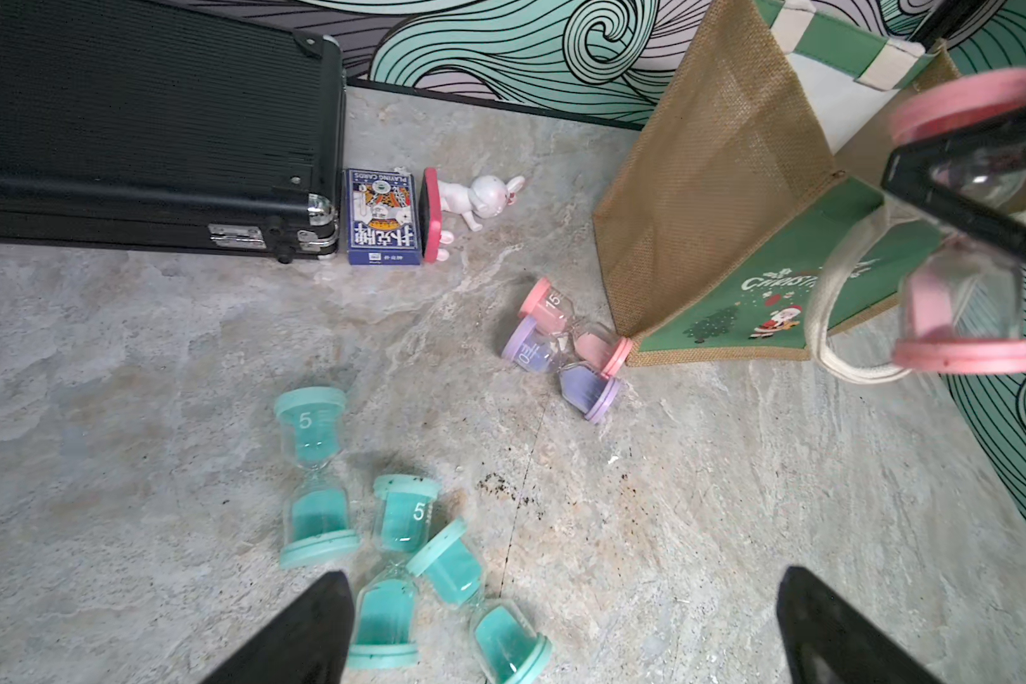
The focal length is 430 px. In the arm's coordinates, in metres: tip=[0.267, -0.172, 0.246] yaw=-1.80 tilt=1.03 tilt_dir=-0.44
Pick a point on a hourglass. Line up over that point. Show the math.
Hourglass: pixel (961, 310)
Where the gripper would land: (452, 595)
Offset right in the picture: about 0.156 m
Offset up in the picture: about 0.088 m
Picture right, in the arm's axes = (cos(yaw), sin(yaw)) = (cos(-1.80), sin(-1.80)) = (-0.227, -0.974)
Picture up, in the arm's axes = (-sin(yaw), cos(yaw)) = (0.974, -0.227)
Move = offset right * picture right + offset up * picture up = 0.156 * (-0.227, -0.974) + 0.088 * (0.974, -0.227) = (0.050, -0.172) m
Goal = tip + move = (0.267, -0.172) + (0.050, -0.172) = (0.317, -0.344) m
Distance to move = sqrt(0.050^2 + (-0.172)^2) = 0.179 m
Lined up before the move (within 0.02 m)? 0.179 >= 0.02, so no
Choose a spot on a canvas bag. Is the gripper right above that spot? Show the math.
Canvas bag: pixel (708, 168)
Where the gripper would land: (452, 595)
Offset right in the picture: about 0.140 m
Offset up in the picture: about 0.262 m
Picture right, in the arm's axes = (cos(yaw), sin(yaw)) = (cos(-1.80), sin(-1.80)) = (-0.227, -0.974)
Picture up, in the arm's axes = (-sin(yaw), cos(yaw)) = (0.974, -0.227)
Move = offset right * picture right + offset up * picture up = 0.140 * (-0.227, -0.974) + 0.262 * (0.974, -0.227) = (0.223, -0.196) m
Goal = tip + move = (0.267, -0.172) + (0.223, -0.196) = (0.490, -0.368) m
Distance to move = sqrt(0.223^2 + (-0.196)^2) = 0.297 m
Lined up (within 0.02 m)? 0.297 >= 0.02, so no
